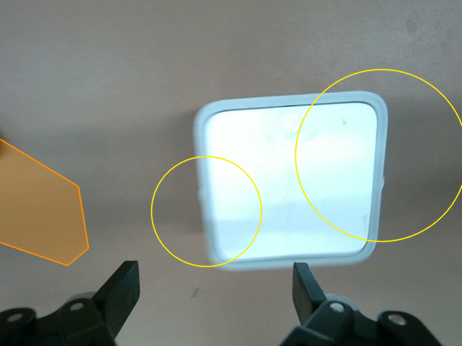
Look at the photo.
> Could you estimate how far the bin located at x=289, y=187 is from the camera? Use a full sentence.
The bin located at x=289, y=187 is at a depth of 0.234 m.
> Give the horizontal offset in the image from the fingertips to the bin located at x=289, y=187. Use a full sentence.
Centering the tool tip on the bin located at x=289, y=187 calls for a sideways translation of 0.057 m to the right.
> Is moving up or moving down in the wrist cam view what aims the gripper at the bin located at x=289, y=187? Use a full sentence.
To point right at the bin located at x=289, y=187, the image-frame shift for the gripper is up.
